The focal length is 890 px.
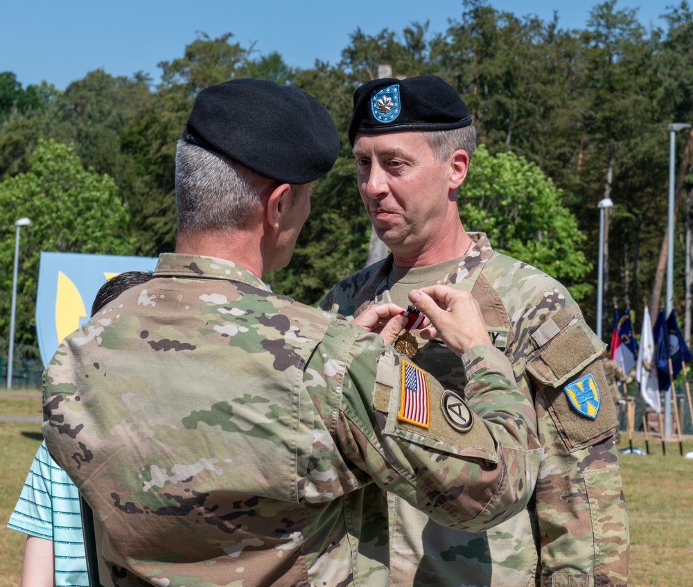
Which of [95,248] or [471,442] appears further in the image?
[95,248]

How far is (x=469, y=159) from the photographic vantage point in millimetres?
2924

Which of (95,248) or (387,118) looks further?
(95,248)

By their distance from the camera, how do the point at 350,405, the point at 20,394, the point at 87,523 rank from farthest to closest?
the point at 20,394 → the point at 87,523 → the point at 350,405

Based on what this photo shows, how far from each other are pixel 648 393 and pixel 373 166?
18.6 m

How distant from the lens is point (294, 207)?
203 cm

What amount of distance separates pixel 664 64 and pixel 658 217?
8179 mm

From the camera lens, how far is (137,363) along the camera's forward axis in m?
1.84

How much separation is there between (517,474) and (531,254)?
35299 mm

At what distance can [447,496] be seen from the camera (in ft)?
5.87

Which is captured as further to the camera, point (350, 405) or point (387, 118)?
point (387, 118)

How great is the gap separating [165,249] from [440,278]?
4218cm

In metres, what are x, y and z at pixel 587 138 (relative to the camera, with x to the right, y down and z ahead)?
(11.96, -7.71, 43.97)

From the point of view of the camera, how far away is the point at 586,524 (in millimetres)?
2494

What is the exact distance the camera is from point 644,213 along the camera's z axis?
43.7 m

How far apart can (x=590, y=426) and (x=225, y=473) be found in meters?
1.21

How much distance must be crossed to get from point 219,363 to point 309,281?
36.7 metres

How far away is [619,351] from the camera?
20969 millimetres

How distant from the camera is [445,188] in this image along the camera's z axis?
9.38ft

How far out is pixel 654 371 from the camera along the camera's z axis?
65.3 ft

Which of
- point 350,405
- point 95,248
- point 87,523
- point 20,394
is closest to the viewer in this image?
point 350,405

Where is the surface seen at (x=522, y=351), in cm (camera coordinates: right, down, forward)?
(52, 17, 260)

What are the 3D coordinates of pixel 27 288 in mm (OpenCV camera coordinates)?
(-14870, -226, 41250)
